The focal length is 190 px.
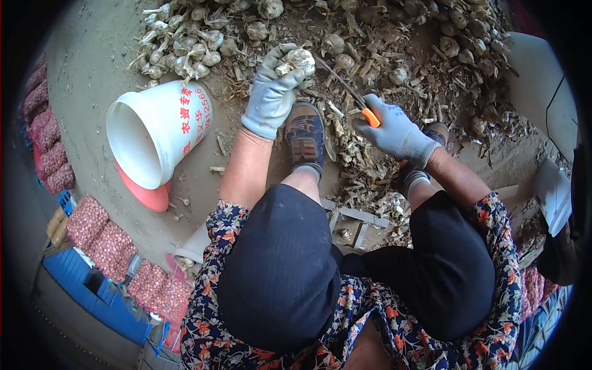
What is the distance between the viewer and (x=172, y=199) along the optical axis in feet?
2.595

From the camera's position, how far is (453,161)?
0.202 meters

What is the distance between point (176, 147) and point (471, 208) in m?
0.561

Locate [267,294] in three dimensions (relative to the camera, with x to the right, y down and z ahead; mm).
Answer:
(-24, 84, 139)

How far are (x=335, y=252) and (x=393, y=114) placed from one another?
31.4 cm

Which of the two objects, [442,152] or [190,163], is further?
[190,163]

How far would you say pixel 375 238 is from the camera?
69.2 cm

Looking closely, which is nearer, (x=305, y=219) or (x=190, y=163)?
(x=305, y=219)

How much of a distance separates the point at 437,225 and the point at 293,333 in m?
0.227

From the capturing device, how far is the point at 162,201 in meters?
0.615

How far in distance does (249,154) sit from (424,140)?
0.270 meters

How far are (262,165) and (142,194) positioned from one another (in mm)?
668

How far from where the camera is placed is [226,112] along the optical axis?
18.64 inches

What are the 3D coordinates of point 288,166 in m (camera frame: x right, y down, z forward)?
(-0.024, -0.073, 0.543)

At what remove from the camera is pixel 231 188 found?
29.6 cm

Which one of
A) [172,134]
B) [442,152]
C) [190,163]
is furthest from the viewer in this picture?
[190,163]

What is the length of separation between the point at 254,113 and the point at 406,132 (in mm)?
224

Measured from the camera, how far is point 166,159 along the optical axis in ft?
1.080

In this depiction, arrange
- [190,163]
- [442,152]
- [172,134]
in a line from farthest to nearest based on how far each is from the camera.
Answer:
1. [190,163]
2. [172,134]
3. [442,152]

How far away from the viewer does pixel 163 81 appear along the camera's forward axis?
1.376ft

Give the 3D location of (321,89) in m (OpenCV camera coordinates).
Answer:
(0.057, -0.234, 0.388)

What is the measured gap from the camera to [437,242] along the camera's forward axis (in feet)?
0.614

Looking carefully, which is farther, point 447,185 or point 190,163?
point 190,163
